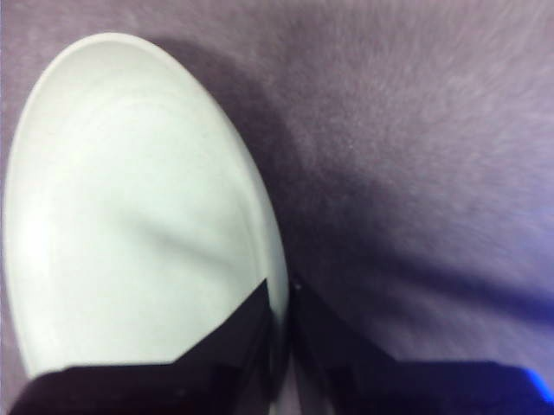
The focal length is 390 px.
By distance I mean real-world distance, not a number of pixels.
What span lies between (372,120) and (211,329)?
0.106 m

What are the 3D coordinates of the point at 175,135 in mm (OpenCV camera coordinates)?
(-45, -31, 165)

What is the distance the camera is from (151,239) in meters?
0.182

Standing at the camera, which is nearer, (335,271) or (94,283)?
(335,271)

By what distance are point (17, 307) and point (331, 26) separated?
229 millimetres

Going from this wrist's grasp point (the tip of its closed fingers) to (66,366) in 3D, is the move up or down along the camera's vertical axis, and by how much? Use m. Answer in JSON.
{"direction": "down", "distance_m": 0.058}

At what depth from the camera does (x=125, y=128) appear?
180 millimetres

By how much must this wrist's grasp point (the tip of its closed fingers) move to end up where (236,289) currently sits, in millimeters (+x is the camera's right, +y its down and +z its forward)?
(-19, 6, 26)

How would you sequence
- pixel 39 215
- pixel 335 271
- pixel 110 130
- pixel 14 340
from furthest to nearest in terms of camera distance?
pixel 14 340 > pixel 39 215 > pixel 110 130 > pixel 335 271

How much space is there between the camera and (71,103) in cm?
18.9

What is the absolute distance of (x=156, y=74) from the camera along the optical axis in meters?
0.163

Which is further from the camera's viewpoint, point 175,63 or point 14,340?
point 14,340

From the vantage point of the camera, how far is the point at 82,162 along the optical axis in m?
0.198

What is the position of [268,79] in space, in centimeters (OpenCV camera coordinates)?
(-0.6, -5.1, 15.6)

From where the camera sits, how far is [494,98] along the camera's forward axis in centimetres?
12.2

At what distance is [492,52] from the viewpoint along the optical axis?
121 millimetres

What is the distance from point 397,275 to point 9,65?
0.868 feet

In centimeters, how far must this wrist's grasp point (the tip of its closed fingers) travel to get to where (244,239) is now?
2.9

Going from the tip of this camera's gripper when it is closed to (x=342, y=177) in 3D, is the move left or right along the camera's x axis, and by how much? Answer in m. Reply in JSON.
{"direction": "right", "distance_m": 0.022}

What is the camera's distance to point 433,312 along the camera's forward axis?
13.5 cm

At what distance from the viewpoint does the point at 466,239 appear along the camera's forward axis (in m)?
0.128

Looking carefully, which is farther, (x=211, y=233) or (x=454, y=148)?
(x=211, y=233)

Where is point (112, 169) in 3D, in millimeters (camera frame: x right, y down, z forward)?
(-82, -19, 189)

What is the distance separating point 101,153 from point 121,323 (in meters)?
0.084

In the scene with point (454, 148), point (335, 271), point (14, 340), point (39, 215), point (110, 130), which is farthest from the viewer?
point (14, 340)

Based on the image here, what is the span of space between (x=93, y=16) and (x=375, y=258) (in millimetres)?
187

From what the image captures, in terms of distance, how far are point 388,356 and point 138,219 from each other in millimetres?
138
